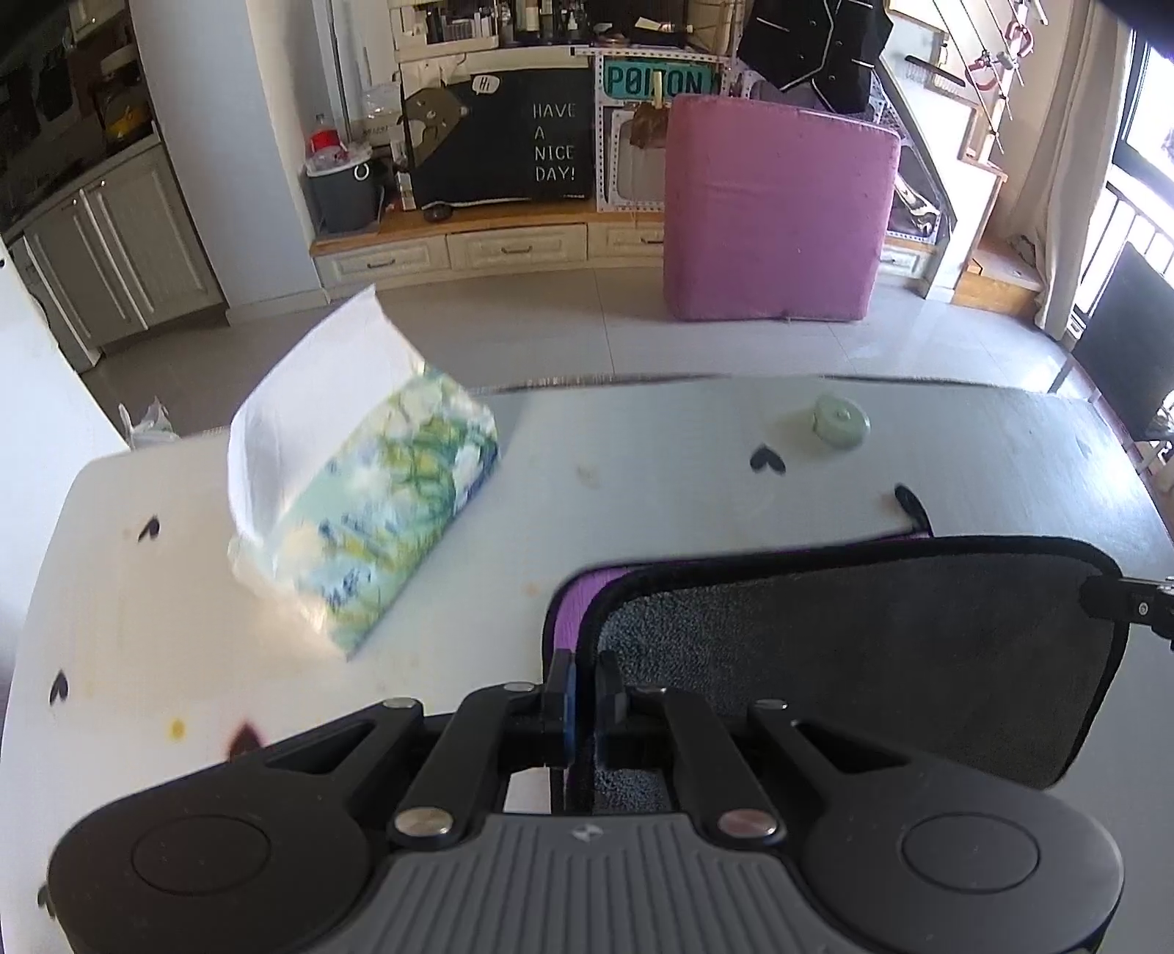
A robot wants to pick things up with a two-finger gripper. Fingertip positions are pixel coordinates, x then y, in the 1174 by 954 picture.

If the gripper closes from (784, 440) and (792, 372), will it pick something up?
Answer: No

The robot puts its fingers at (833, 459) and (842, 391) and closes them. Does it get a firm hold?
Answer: Yes

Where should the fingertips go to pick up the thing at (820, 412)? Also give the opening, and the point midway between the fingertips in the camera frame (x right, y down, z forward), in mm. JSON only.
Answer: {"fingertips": [[801, 404], [875, 445]], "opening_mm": 71, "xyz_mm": [209, -91, 408]}

